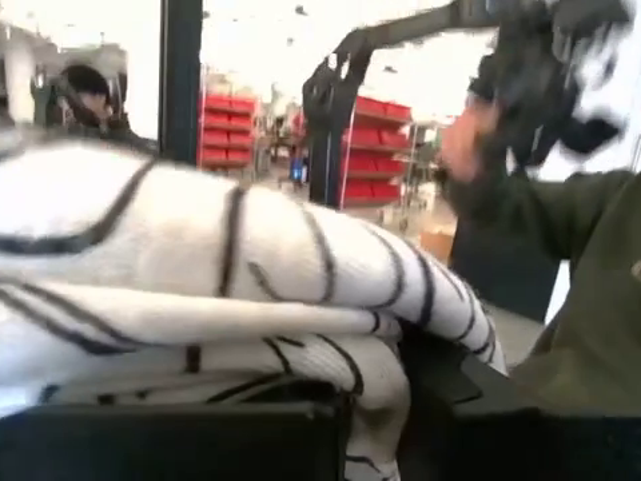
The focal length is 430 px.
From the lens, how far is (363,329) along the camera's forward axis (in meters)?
0.071

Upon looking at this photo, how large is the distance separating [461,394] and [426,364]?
0.035 ft

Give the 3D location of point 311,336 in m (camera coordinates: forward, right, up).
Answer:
(0.069, -0.001, -0.015)

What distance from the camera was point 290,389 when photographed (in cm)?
6.3

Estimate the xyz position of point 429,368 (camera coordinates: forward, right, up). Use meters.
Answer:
(0.069, 0.018, -0.021)

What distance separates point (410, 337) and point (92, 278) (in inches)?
2.09

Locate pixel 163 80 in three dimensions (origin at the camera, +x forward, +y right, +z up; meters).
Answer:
(0.471, -0.170, 0.173)

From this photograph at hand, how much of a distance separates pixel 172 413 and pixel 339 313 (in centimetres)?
3.8

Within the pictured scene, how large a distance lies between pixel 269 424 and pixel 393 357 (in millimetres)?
43

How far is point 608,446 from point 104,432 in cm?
4.1

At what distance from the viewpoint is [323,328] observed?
68mm

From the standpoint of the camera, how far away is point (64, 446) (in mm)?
35

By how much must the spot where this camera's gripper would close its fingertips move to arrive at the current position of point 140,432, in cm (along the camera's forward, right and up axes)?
(-7.5, -2.6, 0.5)

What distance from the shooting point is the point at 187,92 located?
19.12 inches

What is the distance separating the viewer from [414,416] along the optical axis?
0.071m

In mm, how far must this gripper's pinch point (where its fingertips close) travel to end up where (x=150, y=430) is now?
79

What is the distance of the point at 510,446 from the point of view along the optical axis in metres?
0.042

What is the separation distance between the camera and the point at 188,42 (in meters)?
0.464

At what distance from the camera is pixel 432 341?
7.8cm

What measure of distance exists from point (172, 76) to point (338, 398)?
0.486 meters
